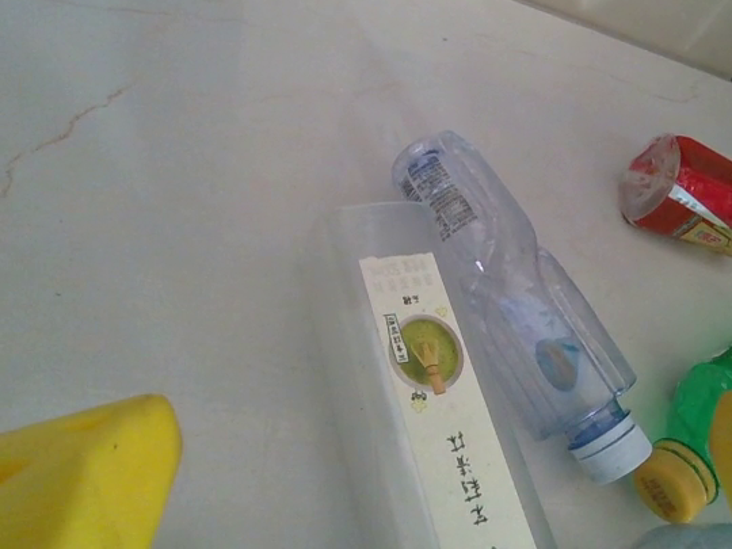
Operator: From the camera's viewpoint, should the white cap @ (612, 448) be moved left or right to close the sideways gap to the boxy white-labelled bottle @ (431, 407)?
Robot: Left
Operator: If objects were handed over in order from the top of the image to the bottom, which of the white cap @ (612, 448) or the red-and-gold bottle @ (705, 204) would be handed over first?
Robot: The red-and-gold bottle
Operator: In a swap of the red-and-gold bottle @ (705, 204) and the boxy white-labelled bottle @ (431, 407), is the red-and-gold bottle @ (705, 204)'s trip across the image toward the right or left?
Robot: Left
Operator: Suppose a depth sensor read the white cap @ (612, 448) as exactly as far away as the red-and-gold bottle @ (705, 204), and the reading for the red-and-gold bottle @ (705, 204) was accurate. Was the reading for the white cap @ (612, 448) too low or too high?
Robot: Too high
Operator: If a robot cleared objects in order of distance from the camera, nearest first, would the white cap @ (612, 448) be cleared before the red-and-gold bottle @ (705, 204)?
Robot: Yes
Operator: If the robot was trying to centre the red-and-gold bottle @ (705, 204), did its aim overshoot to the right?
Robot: No
